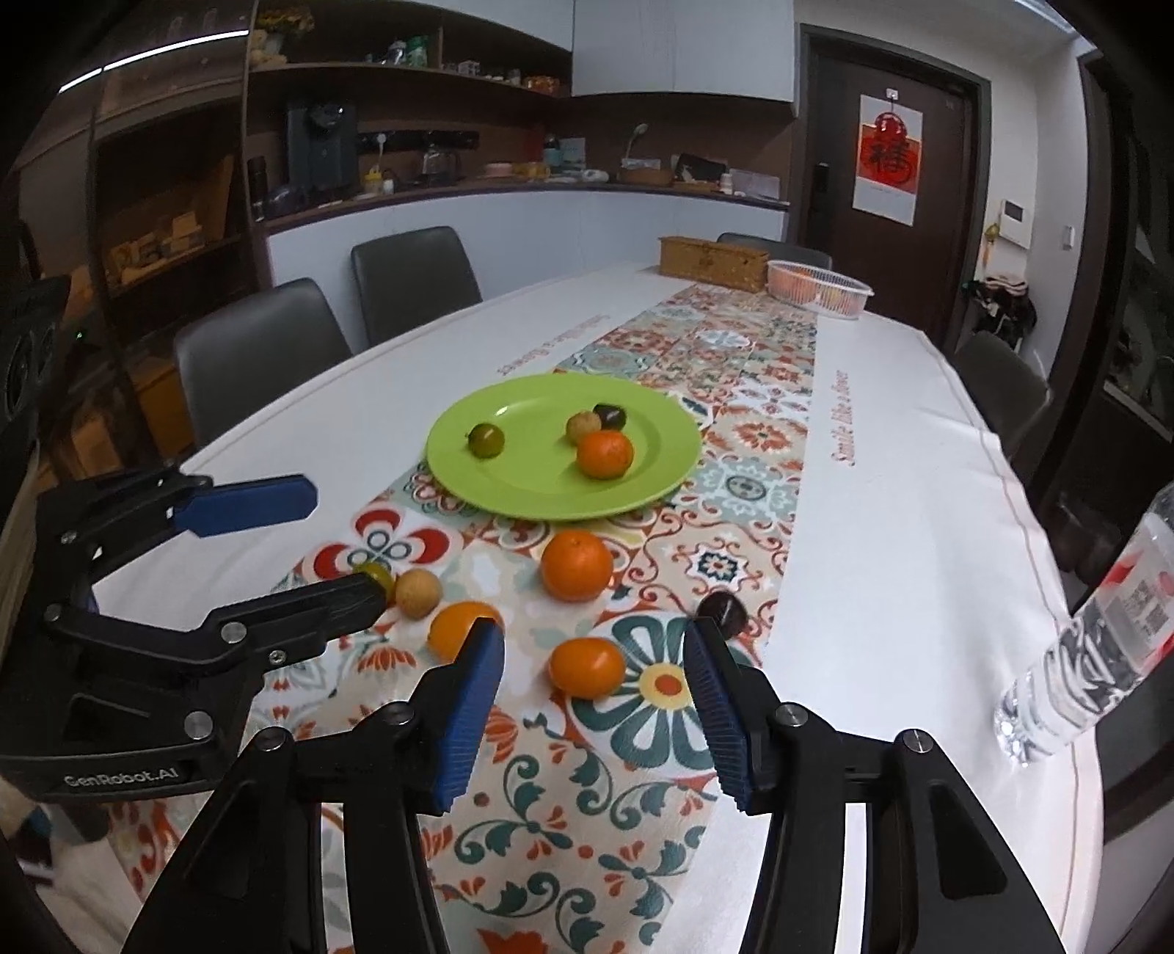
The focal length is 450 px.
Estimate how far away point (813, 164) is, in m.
1.565
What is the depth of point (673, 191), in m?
1.639
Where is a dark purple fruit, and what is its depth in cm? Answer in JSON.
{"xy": [723, 607], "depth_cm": 22.3}
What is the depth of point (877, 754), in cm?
6.7
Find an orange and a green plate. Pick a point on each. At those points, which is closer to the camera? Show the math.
Orange: at (577, 561), depth ≈ 23.7 cm
Green plate: at (532, 481), depth ≈ 33.2 cm
Depths: 23.7 < 33.2
Closer to the camera: orange
